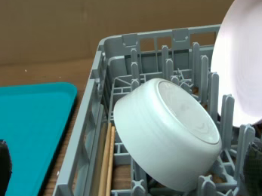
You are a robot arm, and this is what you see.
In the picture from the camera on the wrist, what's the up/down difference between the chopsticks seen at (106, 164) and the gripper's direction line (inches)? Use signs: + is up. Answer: -6.2
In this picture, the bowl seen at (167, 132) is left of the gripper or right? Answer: right
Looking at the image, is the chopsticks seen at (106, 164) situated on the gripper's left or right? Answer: left
